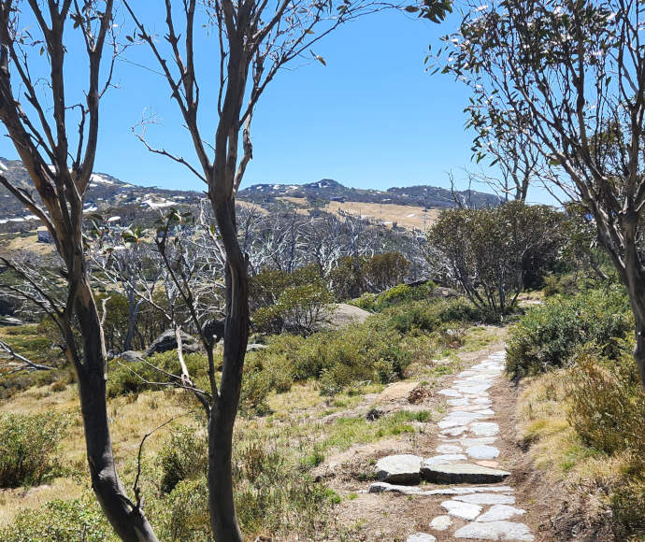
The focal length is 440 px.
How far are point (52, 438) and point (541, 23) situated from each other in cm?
781

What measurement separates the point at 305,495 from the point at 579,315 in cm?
559

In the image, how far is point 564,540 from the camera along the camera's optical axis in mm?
2938

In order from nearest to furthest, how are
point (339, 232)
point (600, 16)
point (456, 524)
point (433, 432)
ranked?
point (600, 16) → point (456, 524) → point (433, 432) → point (339, 232)

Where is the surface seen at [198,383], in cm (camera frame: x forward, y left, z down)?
(869, 247, 225)

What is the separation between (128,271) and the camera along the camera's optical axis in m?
25.3

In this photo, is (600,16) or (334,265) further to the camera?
(334,265)

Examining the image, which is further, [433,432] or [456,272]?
[456,272]

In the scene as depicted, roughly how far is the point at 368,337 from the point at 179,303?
57.5ft

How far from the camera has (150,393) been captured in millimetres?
10758

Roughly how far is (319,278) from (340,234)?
30.7 meters

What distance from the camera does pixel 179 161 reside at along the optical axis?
2053mm

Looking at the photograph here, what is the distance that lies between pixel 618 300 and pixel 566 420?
5.13m

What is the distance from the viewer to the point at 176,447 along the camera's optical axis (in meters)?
5.50

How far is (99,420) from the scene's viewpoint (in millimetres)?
1759

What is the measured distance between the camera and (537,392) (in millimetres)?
5836

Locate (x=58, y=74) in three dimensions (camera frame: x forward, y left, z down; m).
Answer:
(1.84, 1.12, -0.83)

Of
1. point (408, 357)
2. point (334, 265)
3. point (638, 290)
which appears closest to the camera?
point (638, 290)

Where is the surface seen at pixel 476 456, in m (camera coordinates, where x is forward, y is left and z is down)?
(4.77, -1.69, 2.03)

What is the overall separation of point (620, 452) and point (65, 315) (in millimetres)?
3962

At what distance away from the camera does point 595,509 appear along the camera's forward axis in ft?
9.93

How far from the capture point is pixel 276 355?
11.9m
